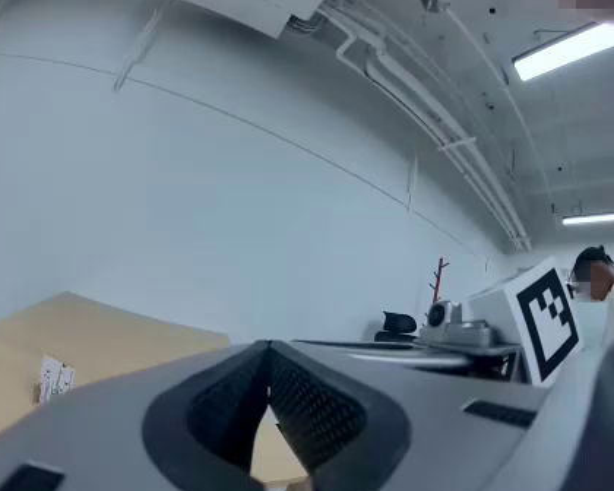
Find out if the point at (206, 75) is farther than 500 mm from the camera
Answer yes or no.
yes
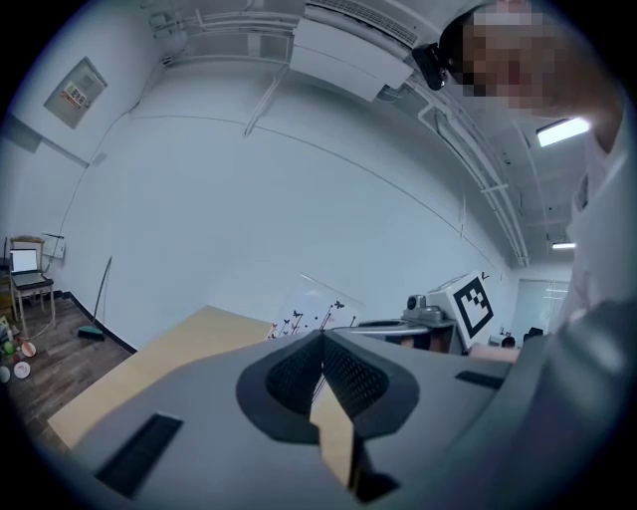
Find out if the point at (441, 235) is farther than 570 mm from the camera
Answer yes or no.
yes
